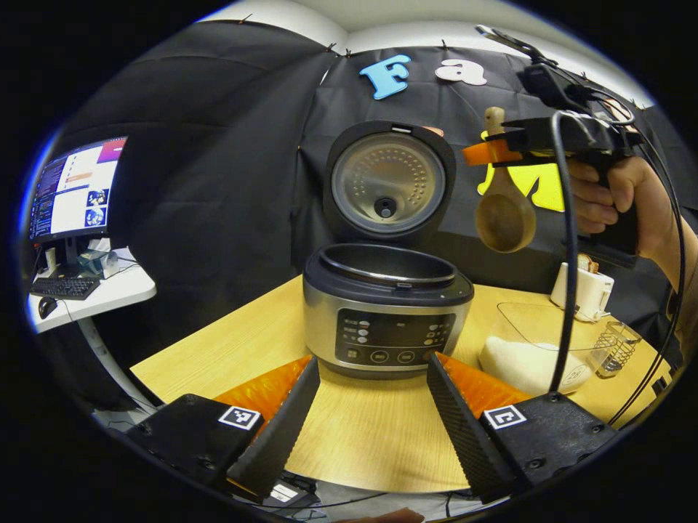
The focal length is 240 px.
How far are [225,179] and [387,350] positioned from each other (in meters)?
0.805

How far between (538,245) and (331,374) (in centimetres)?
73.1

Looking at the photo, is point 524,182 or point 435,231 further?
point 524,182

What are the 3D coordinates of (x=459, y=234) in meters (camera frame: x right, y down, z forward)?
(0.349, -0.098, 0.671)

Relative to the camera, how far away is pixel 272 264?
885 mm

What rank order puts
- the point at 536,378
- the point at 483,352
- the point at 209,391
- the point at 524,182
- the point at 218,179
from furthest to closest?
the point at 218,179 > the point at 524,182 > the point at 483,352 > the point at 209,391 > the point at 536,378

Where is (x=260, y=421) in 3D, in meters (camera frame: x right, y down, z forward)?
(-0.038, 0.072, 0.065)

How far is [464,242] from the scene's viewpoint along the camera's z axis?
67.0 centimetres

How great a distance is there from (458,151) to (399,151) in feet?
1.654

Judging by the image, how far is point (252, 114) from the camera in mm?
663

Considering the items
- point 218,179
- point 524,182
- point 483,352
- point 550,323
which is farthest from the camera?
point 218,179

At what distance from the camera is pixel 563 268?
1.593ft

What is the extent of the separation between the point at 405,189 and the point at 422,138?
102 millimetres

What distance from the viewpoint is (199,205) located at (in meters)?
0.653

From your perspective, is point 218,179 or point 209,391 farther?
point 218,179

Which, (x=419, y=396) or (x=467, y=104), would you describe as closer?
(x=419, y=396)

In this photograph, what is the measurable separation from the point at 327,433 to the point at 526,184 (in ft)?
2.772

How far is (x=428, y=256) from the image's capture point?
1.117 feet

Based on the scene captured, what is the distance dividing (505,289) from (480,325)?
35.6cm

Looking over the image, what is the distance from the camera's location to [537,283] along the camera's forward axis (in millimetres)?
599

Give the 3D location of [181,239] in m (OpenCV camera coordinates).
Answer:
(-0.583, -0.087, 0.635)

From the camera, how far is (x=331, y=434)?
0.522ft

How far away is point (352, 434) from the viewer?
159mm
